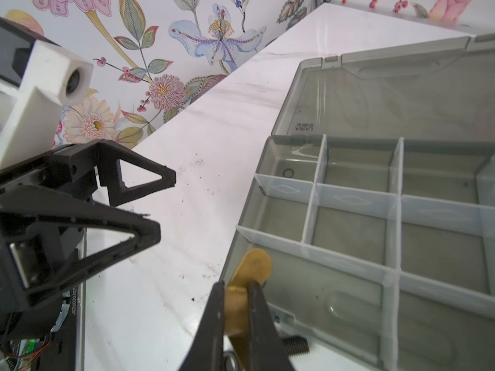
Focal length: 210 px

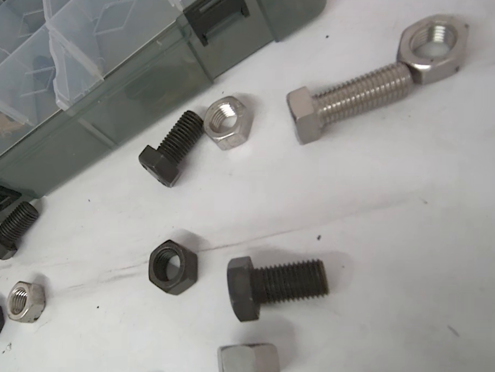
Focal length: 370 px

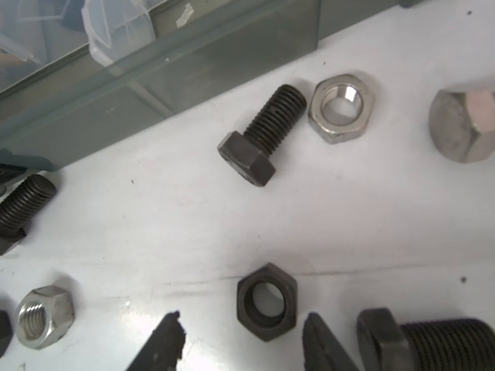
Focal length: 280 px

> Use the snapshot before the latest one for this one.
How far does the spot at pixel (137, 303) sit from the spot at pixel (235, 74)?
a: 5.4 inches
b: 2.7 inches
a: 5.4 inches
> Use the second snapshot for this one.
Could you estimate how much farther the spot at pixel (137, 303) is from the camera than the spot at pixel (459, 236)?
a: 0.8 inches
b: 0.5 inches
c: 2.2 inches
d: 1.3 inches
d: 1.3 inches
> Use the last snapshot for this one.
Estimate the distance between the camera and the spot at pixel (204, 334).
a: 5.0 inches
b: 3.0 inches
a: 5.0 inches
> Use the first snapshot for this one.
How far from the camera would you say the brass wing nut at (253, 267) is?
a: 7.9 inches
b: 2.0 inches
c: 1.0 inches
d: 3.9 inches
d: 3.9 inches
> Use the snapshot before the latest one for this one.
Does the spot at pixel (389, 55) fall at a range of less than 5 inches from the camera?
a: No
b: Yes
a: No
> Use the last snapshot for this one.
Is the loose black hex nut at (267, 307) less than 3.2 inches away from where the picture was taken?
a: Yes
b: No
b: No
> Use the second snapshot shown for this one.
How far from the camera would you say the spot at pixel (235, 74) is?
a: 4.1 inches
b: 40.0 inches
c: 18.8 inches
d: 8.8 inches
d: 8.8 inches
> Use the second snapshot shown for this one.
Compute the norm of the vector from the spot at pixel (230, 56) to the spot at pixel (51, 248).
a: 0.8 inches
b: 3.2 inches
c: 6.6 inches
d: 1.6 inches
c: 6.6 inches
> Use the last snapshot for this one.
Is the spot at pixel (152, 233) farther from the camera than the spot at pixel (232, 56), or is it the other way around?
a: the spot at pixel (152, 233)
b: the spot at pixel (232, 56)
a: the spot at pixel (152, 233)
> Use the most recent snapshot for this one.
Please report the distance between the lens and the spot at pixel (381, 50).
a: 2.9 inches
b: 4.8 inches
b: 4.8 inches
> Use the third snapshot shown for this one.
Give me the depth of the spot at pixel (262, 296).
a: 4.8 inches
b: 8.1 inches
a: 4.8 inches
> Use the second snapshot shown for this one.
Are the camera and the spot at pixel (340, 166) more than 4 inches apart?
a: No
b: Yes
b: Yes
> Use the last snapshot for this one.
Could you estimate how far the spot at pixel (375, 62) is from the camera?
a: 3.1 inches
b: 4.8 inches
b: 4.8 inches
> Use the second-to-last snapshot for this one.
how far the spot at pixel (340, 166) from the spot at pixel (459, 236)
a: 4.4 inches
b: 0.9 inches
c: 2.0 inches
c: 2.0 inches
